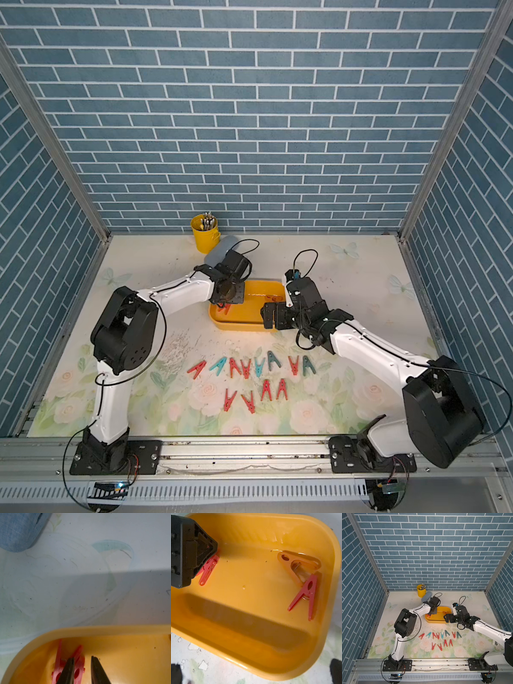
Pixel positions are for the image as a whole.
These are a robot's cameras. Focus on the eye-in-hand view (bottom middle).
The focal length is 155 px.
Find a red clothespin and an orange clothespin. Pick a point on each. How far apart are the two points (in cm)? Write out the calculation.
Red clothespin: at (206, 572), depth ≈ 27.5 cm
Orange clothespin: at (291, 561), depth ≈ 22.3 cm
Difference across the image ≈ 13.7 cm
Depth difference = 27.5 − 22.3 = 5.2 cm
Distance = √(difference across the image² + depth difference²) = √(13.7² + 5.2²) = 14.7 cm
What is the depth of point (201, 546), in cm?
18.9
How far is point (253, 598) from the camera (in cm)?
24.0
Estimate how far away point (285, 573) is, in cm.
23.3
